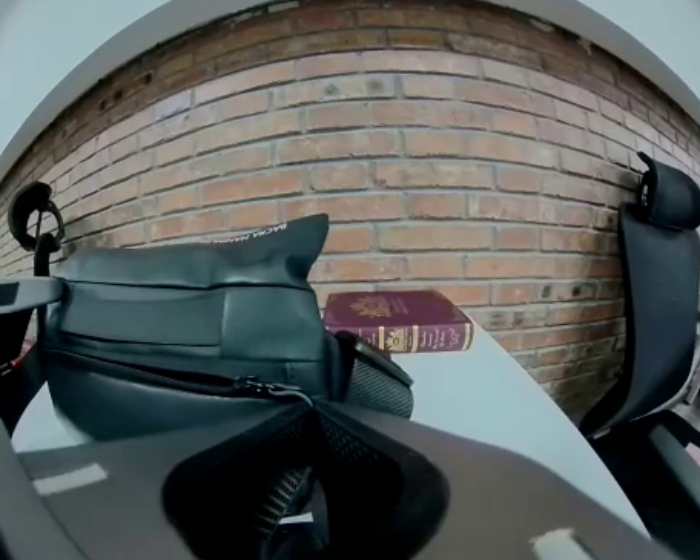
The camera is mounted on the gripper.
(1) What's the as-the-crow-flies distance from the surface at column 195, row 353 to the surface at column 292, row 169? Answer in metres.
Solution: ~0.40 m.
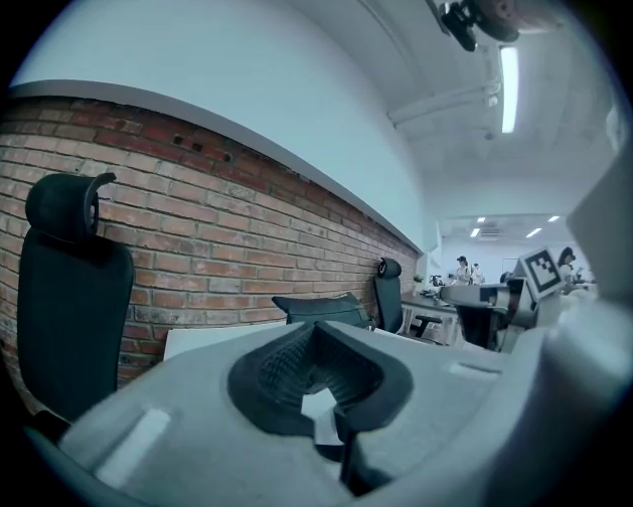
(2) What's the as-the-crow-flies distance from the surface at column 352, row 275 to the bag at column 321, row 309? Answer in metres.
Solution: ~0.70 m.
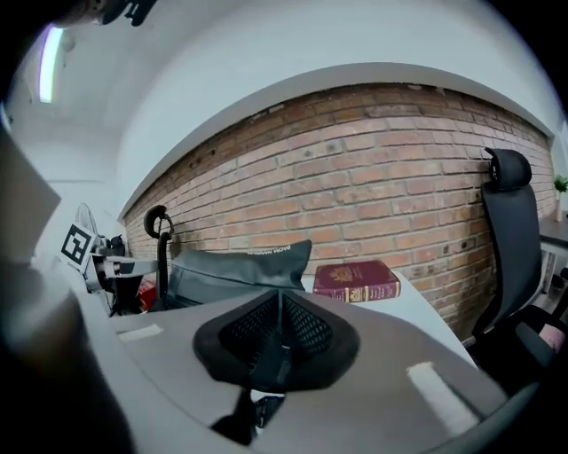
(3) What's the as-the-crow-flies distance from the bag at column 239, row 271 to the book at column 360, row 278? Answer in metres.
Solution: ~0.31 m.
